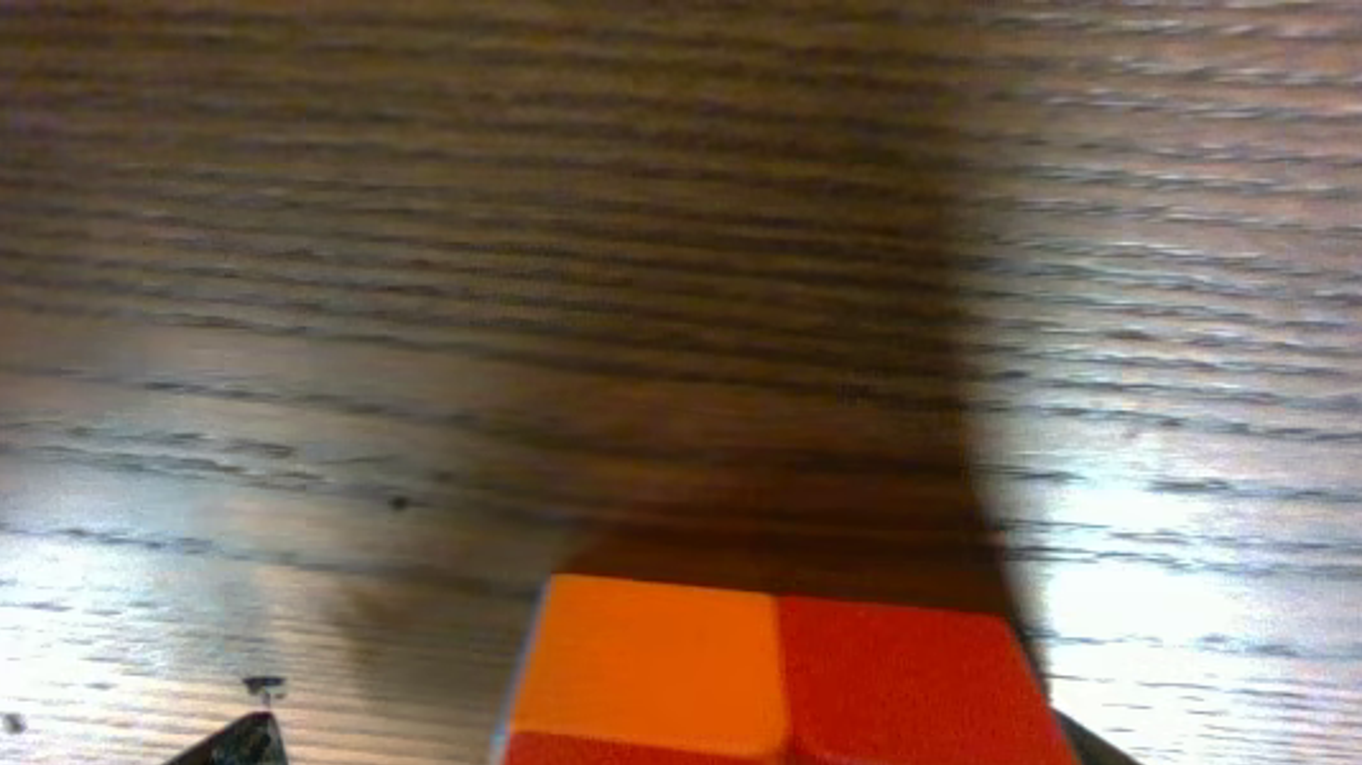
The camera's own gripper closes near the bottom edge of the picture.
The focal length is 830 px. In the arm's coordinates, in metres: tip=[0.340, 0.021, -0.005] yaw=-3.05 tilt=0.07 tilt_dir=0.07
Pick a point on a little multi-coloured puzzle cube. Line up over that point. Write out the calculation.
Little multi-coloured puzzle cube: at (789, 756)
Spot straight below the gripper: (627, 718)
Gap right in the image ≈ 0.015 m
Gap up in the image ≈ 0.020 m (as if seen from straight overhead; perspective puts the point's pixel below the landing spot)
Image right, in the arm's axes = (cos(yaw), sin(yaw)) = (cos(-3.05), sin(-3.05)) = (-0.996, -0.091)
Image up, in the arm's axes = (-sin(yaw), cos(yaw)) = (0.091, -0.996)
Move = gap right · image right + gap up · image up = 0.015 · (-0.996, -0.091) + 0.020 · (0.091, -0.996) = (-0.013, -0.021) m
New position = tip + move = (0.340, 0.021) + (-0.013, -0.021) = (0.327, 0.000) m
Length of the move = √((-0.013)² + (-0.021)²) = 0.025 m
Lined up before the move (within 0.02 m)? 0.025 ≥ 0.02, so no
